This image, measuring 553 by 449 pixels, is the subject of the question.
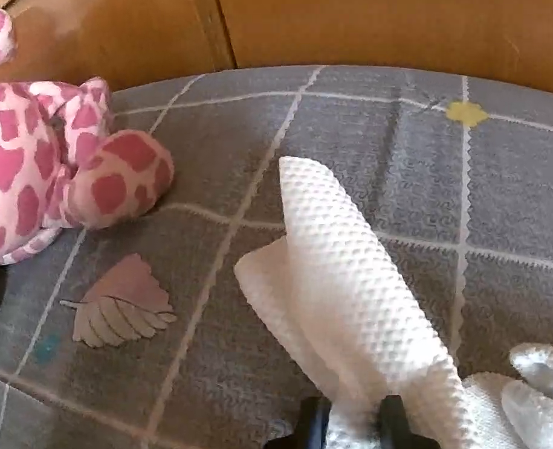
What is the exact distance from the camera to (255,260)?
0.152 m

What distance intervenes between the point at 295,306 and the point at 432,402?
0.193 feet

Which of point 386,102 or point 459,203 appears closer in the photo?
point 459,203

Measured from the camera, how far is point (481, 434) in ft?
0.299

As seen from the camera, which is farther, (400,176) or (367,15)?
(367,15)

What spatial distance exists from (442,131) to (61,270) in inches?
8.98

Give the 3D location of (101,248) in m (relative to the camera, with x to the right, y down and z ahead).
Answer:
(-0.098, 0.009, 0.192)

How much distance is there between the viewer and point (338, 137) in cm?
20.2

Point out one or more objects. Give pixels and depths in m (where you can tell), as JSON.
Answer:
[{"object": "white dimpled cloth", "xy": [339, 275], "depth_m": 0.126}, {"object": "pink-and-white spotted plush toy", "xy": [21, 154]}]

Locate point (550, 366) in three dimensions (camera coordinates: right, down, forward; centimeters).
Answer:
(8.7, 4.2, 8.8)

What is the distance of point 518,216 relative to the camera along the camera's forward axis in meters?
0.147

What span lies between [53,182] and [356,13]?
0.237 m

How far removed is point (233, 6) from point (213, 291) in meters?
0.248

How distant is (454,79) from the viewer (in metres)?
0.227

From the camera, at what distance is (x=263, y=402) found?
120 millimetres

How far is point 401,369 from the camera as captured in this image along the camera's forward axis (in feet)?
0.342

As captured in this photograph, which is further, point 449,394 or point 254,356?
point 254,356

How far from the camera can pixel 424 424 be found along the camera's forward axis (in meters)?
0.092
